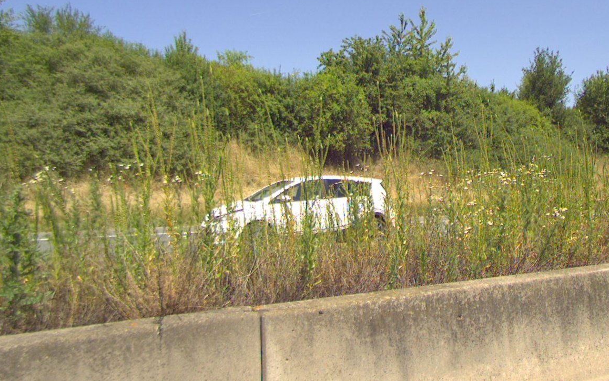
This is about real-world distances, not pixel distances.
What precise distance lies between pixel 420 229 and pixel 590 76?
45369mm

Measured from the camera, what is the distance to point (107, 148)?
2361 centimetres

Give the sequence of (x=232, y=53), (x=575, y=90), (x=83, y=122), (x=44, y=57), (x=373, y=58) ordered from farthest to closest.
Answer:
(x=575, y=90) > (x=373, y=58) > (x=232, y=53) > (x=44, y=57) > (x=83, y=122)

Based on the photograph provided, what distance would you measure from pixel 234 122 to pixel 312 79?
16.0 ft

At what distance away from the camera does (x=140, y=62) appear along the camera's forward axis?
27.3 meters

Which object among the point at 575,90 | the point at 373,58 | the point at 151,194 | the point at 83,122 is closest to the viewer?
the point at 151,194

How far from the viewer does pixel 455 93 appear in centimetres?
3249

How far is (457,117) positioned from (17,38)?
23.3m

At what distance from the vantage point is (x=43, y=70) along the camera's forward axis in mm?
24654

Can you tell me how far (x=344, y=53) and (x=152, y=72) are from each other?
1063cm

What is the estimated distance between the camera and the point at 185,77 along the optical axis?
28.1 metres

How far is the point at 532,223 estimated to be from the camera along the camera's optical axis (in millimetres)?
3885

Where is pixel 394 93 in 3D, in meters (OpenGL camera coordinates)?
(5.64, 5.80, -31.74)

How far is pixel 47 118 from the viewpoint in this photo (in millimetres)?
23778

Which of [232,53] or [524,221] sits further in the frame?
[232,53]

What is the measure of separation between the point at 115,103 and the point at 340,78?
1199 cm

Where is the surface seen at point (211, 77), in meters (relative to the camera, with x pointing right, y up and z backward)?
(-4.81, 5.71, -28.03)

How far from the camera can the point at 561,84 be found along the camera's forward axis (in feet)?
128

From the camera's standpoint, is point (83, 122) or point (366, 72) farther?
point (366, 72)

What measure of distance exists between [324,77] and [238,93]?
4770 mm

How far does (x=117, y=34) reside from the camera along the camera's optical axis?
100 feet

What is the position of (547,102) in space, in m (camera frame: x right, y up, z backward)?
(19.28, 6.68, -38.54)

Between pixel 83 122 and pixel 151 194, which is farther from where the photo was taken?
pixel 83 122
